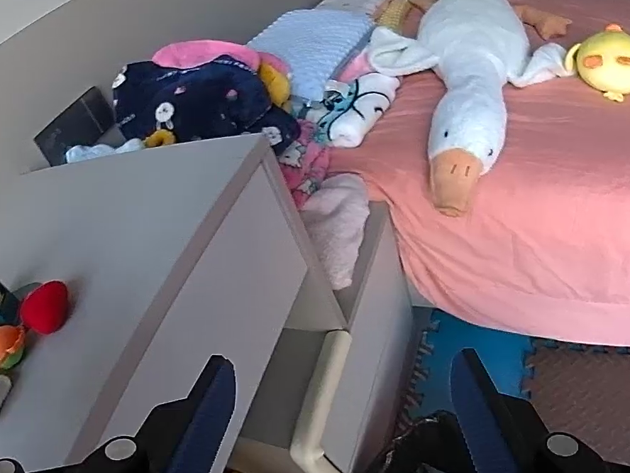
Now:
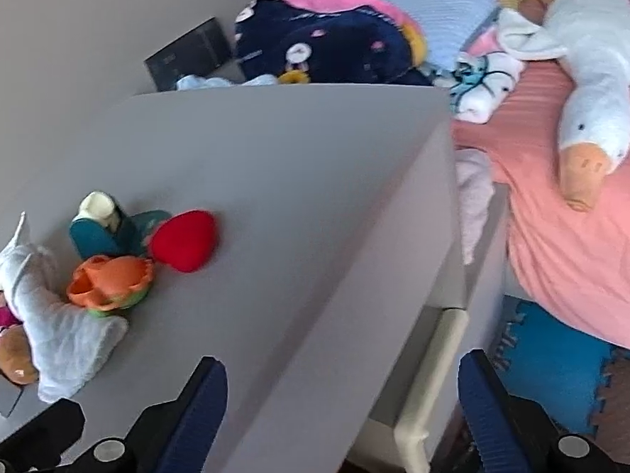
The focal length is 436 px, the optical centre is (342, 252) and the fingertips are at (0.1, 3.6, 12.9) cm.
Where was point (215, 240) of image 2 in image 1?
[69, 304]
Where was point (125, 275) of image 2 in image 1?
[3, 341]
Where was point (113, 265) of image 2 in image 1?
out of view
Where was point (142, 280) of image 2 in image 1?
[14, 343]
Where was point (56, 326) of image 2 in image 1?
out of view
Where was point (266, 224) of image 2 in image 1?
[105, 286]
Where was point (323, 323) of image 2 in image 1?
[143, 364]
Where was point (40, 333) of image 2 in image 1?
out of view
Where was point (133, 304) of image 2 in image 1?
[13, 364]
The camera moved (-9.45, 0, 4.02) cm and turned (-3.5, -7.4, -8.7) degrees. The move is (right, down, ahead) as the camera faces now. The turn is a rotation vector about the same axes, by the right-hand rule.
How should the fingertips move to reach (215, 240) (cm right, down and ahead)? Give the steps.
Same point in image 1: (69, 304)
Lens distortion: too large to triangulate
Depth by eye ≈ 27.4 cm
Right of the camera ≈ -8.3 cm
Down from the camera ≈ -0.8 cm
Offset = (right, down, depth) - fingertips = (-8.3, -0.8, 27.4) - (0.1, 3.6, 12.9) = (-8.4, -4.4, 14.5) cm
Between the fingers? no
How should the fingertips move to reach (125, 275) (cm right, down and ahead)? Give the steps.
Same point in image 1: (3, 341)
Lens distortion: too large to triangulate
Depth by eye ≈ 24.2 cm
Right of the camera ≈ -13.3 cm
Down from the camera ≈ 1.4 cm
Offset = (right, down, depth) - fingertips = (-13.3, 1.4, 24.2) - (0.1, 3.6, 12.9) = (-13.4, -2.2, 11.3) cm
Between the fingers? no
